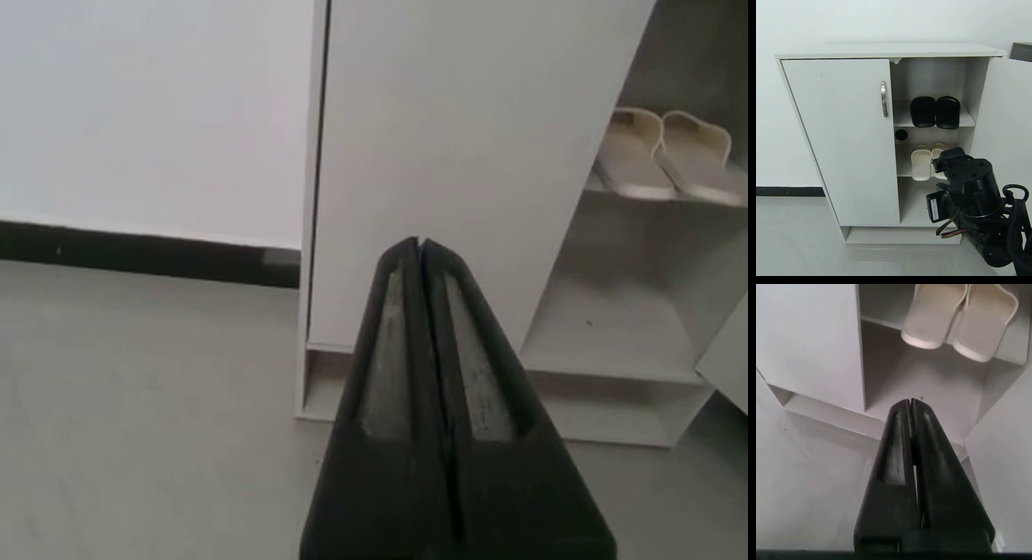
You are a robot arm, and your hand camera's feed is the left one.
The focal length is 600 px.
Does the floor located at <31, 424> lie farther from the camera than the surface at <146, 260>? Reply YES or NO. NO.
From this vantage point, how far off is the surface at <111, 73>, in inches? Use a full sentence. In this image, the depth of the surface at <111, 73> is roughly 28.7 in.
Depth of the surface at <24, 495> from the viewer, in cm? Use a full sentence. From where the picture was taken, the surface at <24, 495> is about 63.7 cm away.
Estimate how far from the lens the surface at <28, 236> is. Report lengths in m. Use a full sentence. Looking through the camera, the surface at <28, 236> is about 0.871 m away.
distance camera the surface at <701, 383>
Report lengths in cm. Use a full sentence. The surface at <701, 383> lies at roughly 69.5 cm from the camera.
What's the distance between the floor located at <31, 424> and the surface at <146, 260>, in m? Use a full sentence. The distance of the floor located at <31, 424> from the surface at <146, 260> is about 0.287 m.
